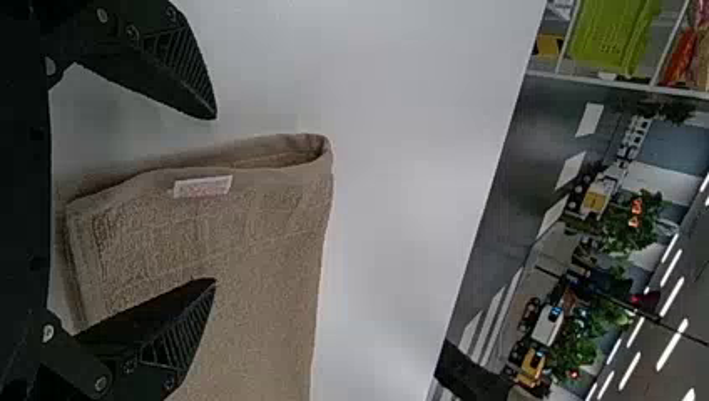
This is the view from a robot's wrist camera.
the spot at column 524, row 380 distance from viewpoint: 24 feet.
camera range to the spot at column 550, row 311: 23 feet.
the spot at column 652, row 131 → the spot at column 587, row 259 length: 12 feet.
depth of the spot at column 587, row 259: 26 feet.
